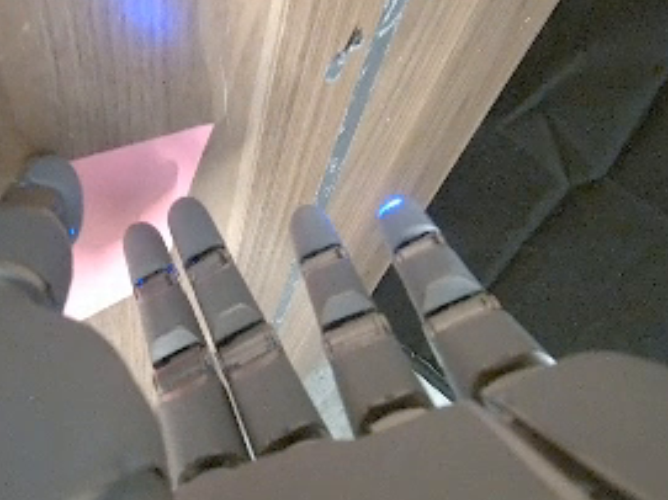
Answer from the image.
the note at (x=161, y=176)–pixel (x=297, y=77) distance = 6.7 cm
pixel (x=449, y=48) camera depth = 34.7 cm
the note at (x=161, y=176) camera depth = 18.3 cm
